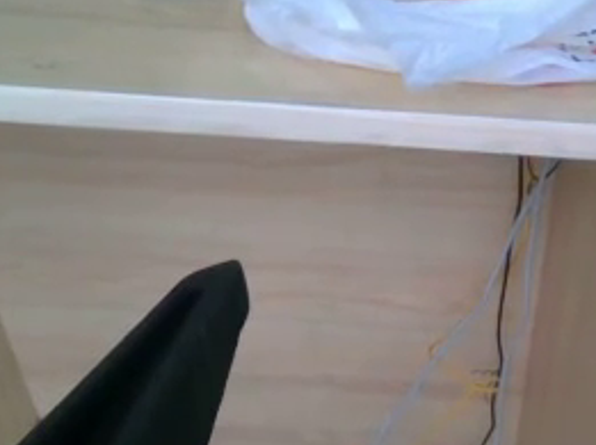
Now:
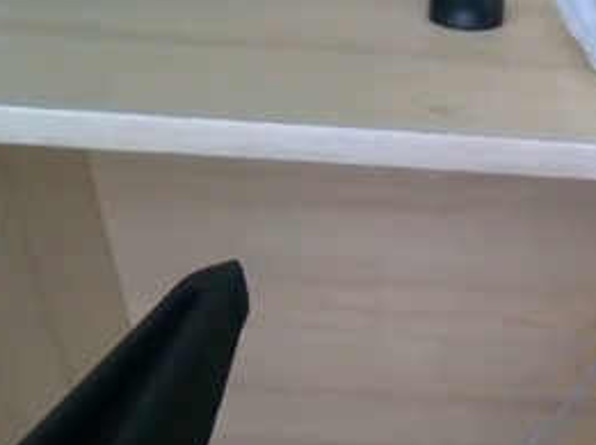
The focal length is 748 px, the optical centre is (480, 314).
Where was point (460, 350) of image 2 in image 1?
[322, 332]
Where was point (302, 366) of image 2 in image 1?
hidden
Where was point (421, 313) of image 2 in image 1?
[278, 294]
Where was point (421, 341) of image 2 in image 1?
[282, 322]
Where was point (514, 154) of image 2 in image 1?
[119, 108]
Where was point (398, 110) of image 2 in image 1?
[18, 67]
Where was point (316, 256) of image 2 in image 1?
[166, 236]
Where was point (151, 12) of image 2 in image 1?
out of view
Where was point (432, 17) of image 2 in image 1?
out of view
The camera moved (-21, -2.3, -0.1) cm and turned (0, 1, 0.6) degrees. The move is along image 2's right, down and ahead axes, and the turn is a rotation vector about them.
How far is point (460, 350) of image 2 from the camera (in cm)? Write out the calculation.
In image 1: (322, 332)
Lens distortion: small
With the camera's turn undone = (322, 332) rotated by (0, -1, -0.6) degrees = (309, 334)
Shift in x = 309 - 460 = -151 px
Pixels from centre = 309 - 480 = -171 px
Depth = (focal length * move right - pixels from centre * move ahead) / shift = (748 * (-21) - (-171) * (-0.1)) / (-151) = (-15708 - 17.1) / (-151) = -15725.1 / (-151) = 104.1 cm
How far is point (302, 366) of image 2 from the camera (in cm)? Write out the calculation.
In image 1: hidden, so can't triangulate
Depth by eye: about 106.1 cm
